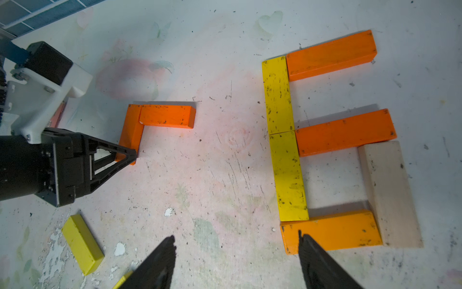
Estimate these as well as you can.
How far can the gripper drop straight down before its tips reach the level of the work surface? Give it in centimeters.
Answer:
10.8cm
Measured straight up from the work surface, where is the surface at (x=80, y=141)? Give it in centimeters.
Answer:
9.1cm
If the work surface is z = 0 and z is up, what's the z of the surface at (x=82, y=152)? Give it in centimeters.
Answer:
8.6cm
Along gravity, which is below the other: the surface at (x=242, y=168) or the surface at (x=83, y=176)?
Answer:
the surface at (x=242, y=168)
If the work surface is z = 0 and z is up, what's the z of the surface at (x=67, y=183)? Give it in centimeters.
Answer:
9.4cm
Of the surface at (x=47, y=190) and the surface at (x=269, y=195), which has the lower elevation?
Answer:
the surface at (x=269, y=195)
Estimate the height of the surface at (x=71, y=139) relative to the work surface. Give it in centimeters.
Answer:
9.9cm
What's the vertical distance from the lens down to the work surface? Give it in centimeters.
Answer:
20.6cm
